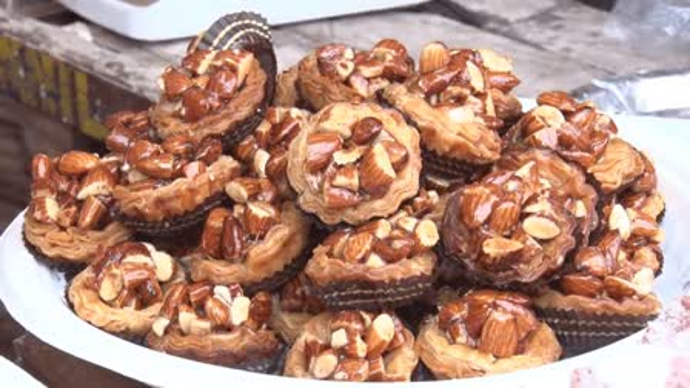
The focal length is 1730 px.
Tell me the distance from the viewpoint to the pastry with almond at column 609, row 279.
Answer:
77.8 cm
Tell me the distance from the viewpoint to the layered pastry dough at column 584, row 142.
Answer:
82.0 cm
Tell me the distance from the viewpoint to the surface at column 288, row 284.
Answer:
81.2 cm
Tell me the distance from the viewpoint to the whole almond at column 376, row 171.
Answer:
76.8 cm
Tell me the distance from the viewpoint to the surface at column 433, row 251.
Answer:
77.9 cm
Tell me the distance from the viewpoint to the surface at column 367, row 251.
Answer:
76.4 cm
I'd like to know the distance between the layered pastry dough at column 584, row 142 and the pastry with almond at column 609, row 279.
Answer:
7.6 cm
